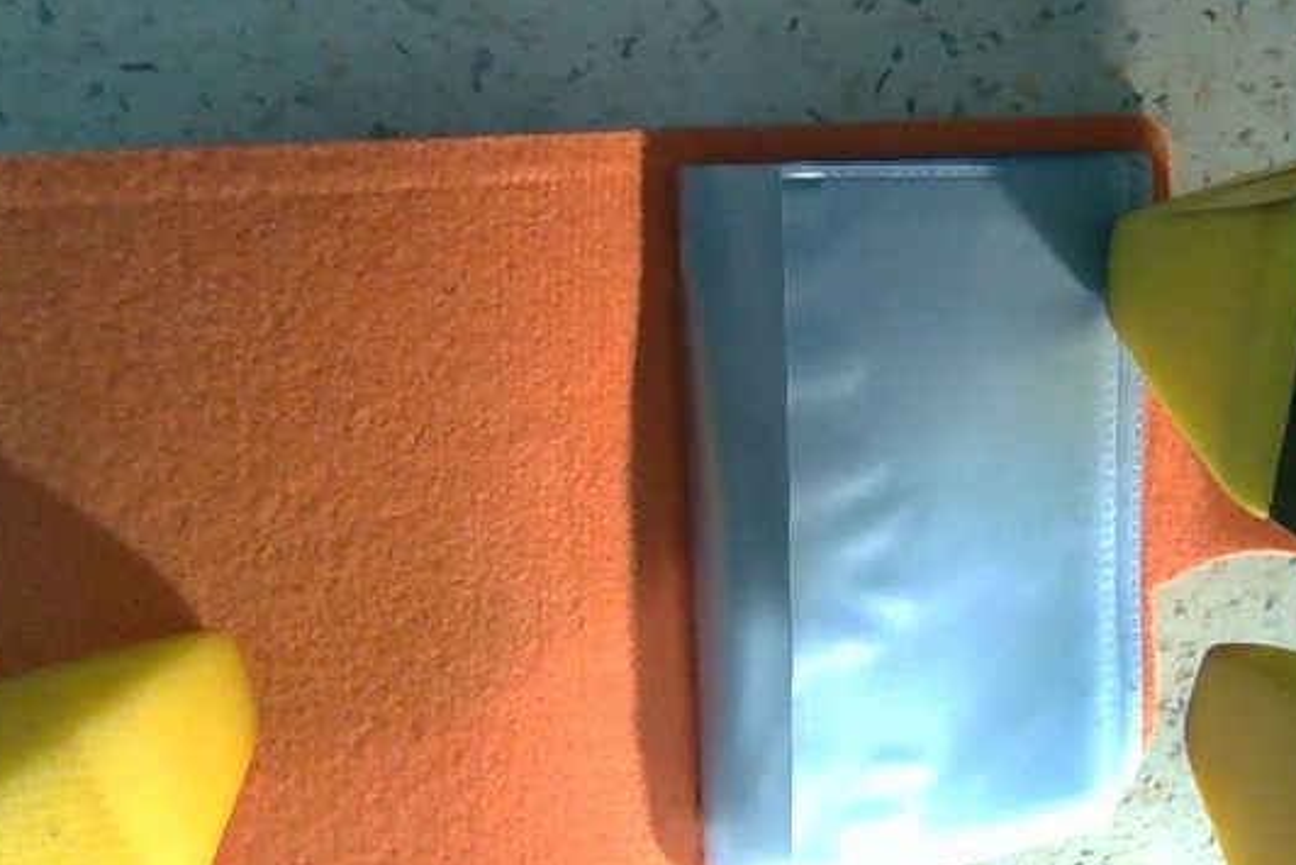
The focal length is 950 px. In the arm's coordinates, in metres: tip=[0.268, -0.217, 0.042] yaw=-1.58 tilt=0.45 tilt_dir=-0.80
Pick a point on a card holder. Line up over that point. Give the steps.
Card holder: at (342, 495)
Spot straight below the gripper: (651, 593)
Offset right in the picture: about -0.035 m
Offset up in the picture: about 0.017 m
Picture right, in the arm's axes = (cos(yaw), sin(yaw)) = (cos(-1.58), sin(-1.58)) = (-0.009, -1.000)
Picture up, in the arm's axes = (-sin(yaw), cos(yaw)) = (1.000, -0.009)
Move = offset right * picture right + offset up * picture up = -0.035 * (-0.009, -1.000) + 0.017 * (1.000, -0.009) = (0.017, 0.035) m
Goal = tip + move = (0.268, -0.217) + (0.017, 0.035) = (0.285, -0.182) m
Length of the move = sqrt(0.017^2 + 0.035^2) = 0.039 m
Lined up already (within 0.02 m)? 0.039 >= 0.02, so no
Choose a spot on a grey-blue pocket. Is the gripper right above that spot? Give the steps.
Grey-blue pocket: at (924, 542)
Spot straight below the gripper: (651, 593)
Offset right in the picture: about 0.034 m
Offset up in the picture: about 0.004 m
Picture right, in the arm's axes = (cos(yaw), sin(yaw)) = (cos(-1.58), sin(-1.58)) = (-0.009, -1.000)
Picture up, in the arm's axes = (-sin(yaw), cos(yaw)) = (1.000, -0.009)
Move = offset right * picture right + offset up * picture up = 0.034 * (-0.009, -1.000) + 0.004 * (1.000, -0.009) = (0.004, -0.034) m
Goal = tip + move = (0.268, -0.217) + (0.004, -0.034) = (0.272, -0.251) m
Length of the move = sqrt(0.004^2 + (-0.034)^2) = 0.034 m
Lined up (within 0.02 m)? 0.034 >= 0.02, so no
